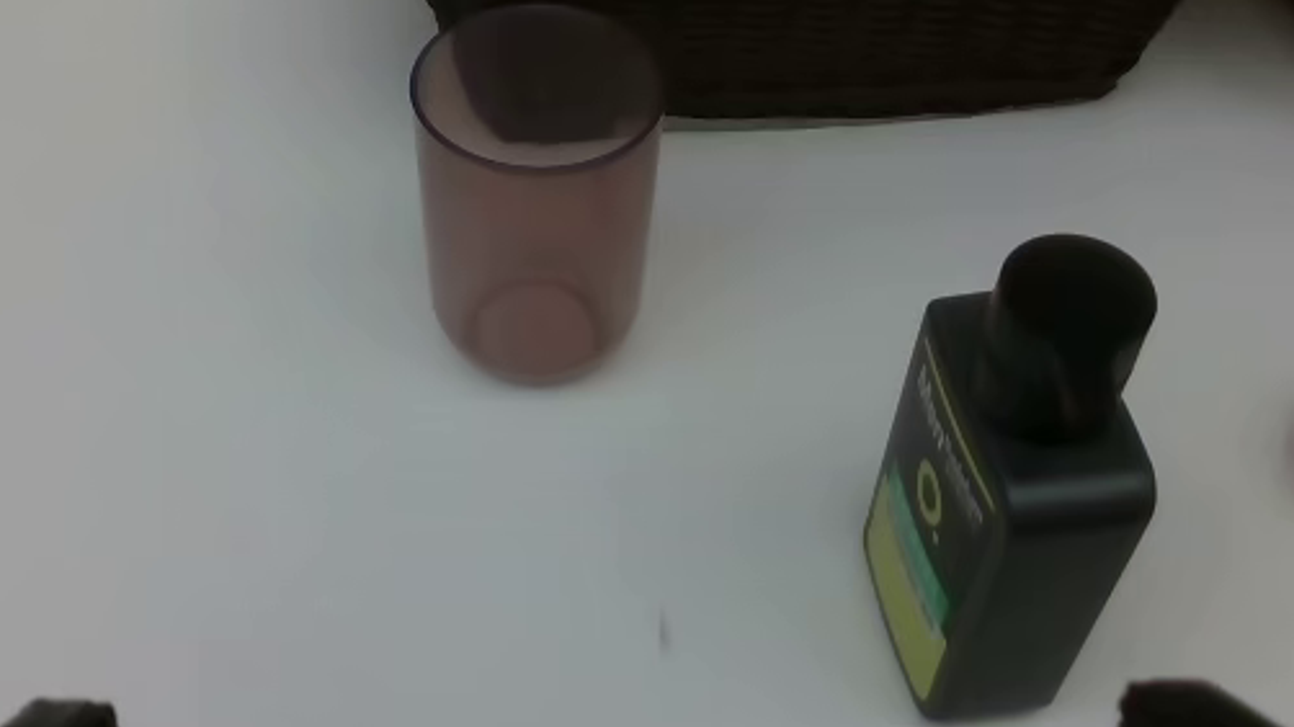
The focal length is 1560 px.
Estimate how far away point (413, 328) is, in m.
0.48
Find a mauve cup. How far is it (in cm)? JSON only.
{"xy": [537, 197], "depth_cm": 40.4}
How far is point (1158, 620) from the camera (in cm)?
43.0
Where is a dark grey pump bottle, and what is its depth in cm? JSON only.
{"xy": [1011, 491], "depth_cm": 33.2}
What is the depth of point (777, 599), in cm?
42.8
